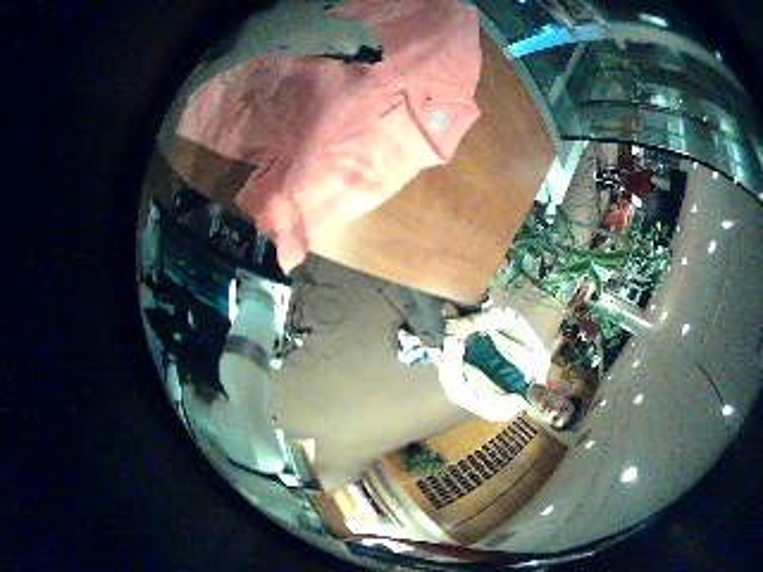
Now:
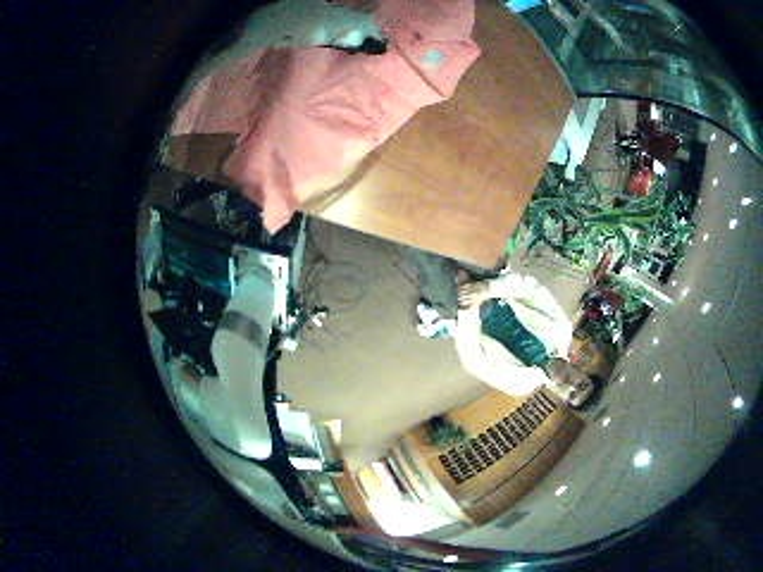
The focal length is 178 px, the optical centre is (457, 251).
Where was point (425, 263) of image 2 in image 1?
[416, 296]
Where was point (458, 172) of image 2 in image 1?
[451, 221]
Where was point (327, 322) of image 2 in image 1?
[309, 343]
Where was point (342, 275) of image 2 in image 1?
[325, 297]
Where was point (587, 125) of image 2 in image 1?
[569, 164]
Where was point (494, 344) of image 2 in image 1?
[476, 372]
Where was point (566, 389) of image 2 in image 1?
[548, 413]
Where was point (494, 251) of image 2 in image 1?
[479, 290]
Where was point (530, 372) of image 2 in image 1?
[510, 399]
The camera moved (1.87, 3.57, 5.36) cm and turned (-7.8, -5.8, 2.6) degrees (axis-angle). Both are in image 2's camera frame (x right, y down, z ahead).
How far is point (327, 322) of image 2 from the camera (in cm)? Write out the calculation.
Same point in image 1: (309, 343)
Lens distortion: too large to triangulate
Estimated depth ≈ 106.2 cm
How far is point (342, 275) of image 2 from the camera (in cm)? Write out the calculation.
Same point in image 1: (325, 297)
Lens distortion: too large to triangulate
Estimated depth ≈ 100.4 cm
